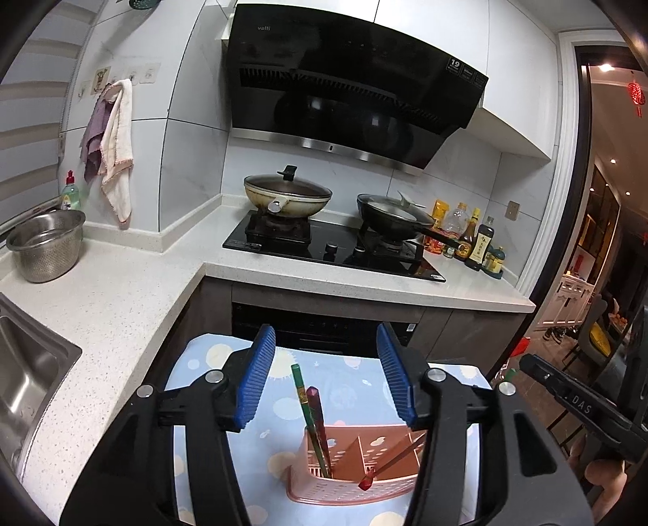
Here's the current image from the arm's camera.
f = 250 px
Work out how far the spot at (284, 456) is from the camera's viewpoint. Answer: 26.8 cm
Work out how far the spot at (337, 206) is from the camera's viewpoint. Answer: 116.3 cm
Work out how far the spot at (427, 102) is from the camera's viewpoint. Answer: 68.1 cm
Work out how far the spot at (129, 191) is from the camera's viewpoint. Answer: 49.0 cm
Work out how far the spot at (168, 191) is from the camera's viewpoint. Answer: 56.2 cm
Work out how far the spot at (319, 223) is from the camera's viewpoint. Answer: 109.5 cm
